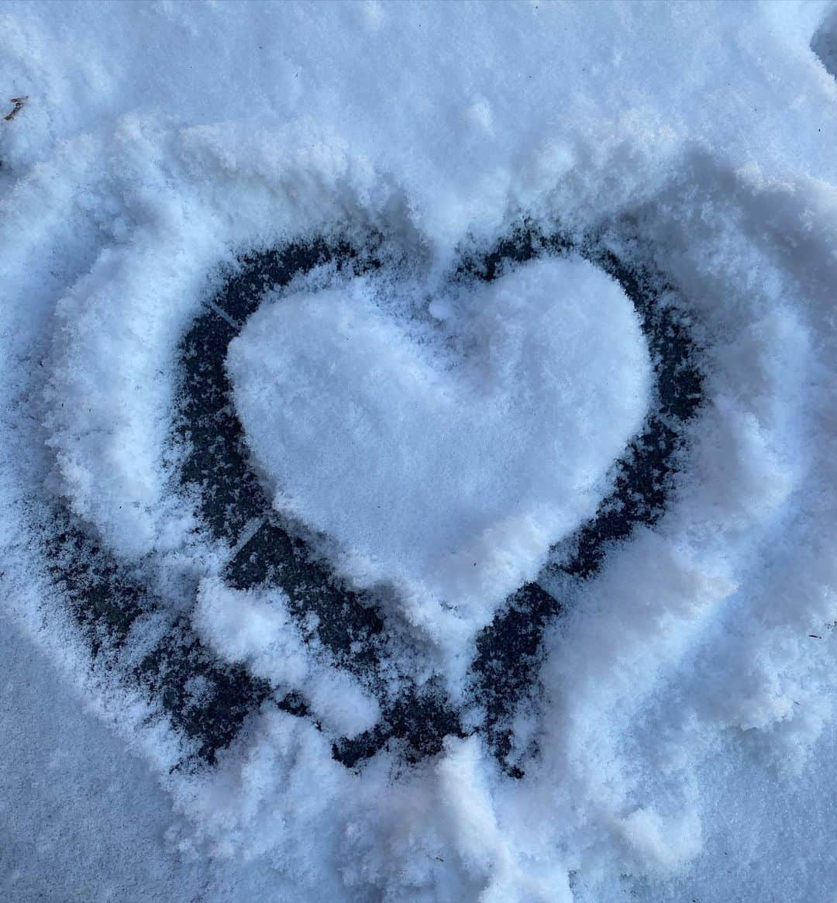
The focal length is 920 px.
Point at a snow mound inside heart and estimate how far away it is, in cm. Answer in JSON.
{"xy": [444, 425], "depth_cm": 62.1}
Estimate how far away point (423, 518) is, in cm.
61.9
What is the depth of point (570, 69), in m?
0.638
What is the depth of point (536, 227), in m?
0.654
